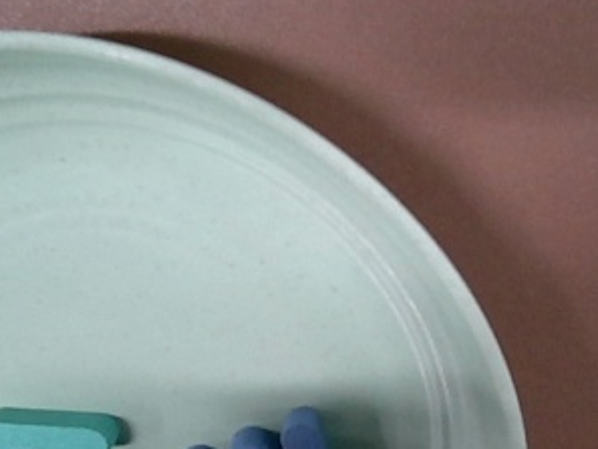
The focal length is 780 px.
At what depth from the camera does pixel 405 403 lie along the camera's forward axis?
0.607 ft

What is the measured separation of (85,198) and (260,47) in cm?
5.3

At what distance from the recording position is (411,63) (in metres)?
0.166

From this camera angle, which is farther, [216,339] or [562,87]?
[216,339]

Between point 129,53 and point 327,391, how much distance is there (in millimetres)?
90

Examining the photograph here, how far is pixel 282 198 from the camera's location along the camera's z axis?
174 mm

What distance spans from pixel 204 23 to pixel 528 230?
8.3 centimetres

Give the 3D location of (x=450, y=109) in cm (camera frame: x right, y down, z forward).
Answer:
(3.2, -2.4, 16.7)

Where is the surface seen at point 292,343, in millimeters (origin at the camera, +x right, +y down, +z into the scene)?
(-1, 28, 186)

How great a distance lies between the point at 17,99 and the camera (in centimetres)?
17.4

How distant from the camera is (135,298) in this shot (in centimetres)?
19.0

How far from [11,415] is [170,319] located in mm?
51

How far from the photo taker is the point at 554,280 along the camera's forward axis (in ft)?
0.570

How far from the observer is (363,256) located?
17.4 centimetres

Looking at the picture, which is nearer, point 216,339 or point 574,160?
point 574,160

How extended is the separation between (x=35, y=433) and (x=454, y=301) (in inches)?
4.45

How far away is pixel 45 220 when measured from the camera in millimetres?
188

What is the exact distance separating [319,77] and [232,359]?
0.070m

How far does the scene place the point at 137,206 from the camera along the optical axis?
0.183 meters

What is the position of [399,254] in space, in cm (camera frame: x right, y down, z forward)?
(2.1, 0.6, 16.4)
